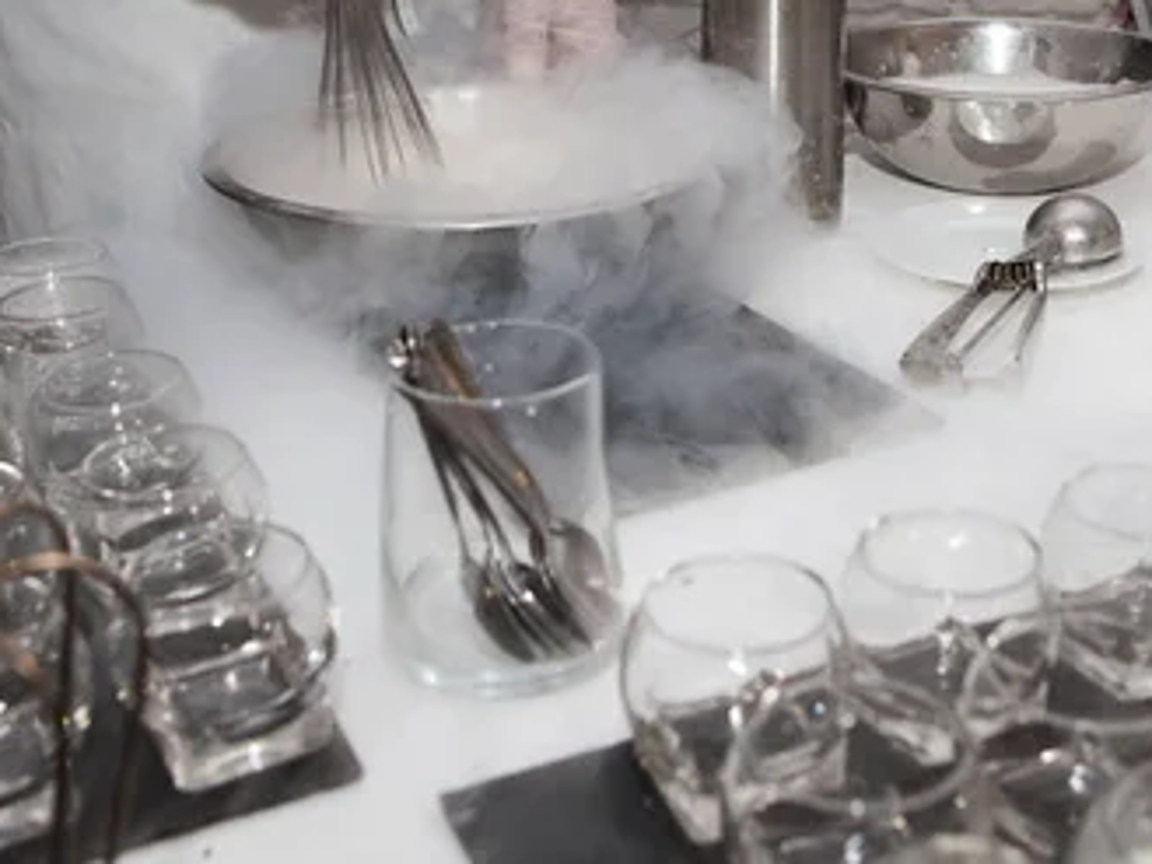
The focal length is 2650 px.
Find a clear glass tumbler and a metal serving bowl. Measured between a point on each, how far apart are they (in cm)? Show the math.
Clear glass tumbler: at (502, 515), depth ≈ 116.2 cm
Metal serving bowl: at (1003, 117), depth ≈ 168.6 cm
Offset in the image plane ≈ 34.0 cm
Depth offset = 168.6 − 116.2 = 52.4 cm
Straight-line distance = √(offset in the image plane² + depth offset²) = √(34.0² + 52.4²) = 62.5 cm
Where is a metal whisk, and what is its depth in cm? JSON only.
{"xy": [362, 22], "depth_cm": 148.8}
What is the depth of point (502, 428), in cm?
114.4
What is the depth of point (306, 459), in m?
1.332
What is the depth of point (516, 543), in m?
1.165
